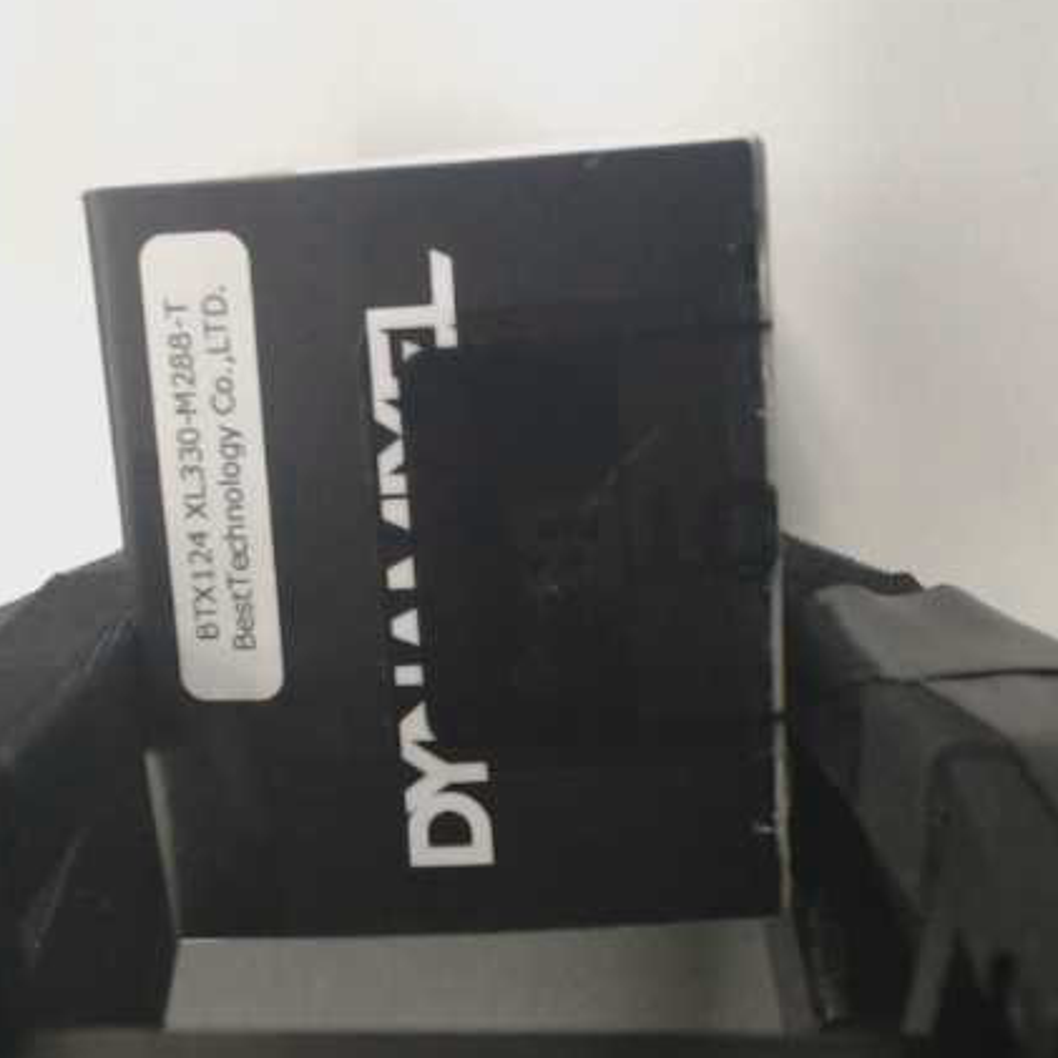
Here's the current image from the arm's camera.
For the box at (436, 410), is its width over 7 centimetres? no
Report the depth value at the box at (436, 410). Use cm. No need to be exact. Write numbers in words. twelve centimetres
